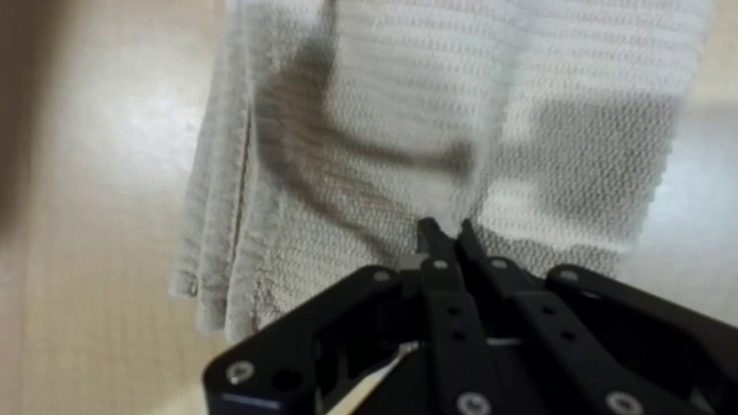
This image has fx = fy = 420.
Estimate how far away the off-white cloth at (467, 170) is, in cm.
16.7
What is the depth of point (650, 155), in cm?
15.8
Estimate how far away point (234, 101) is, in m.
0.168
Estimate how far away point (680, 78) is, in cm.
15.4
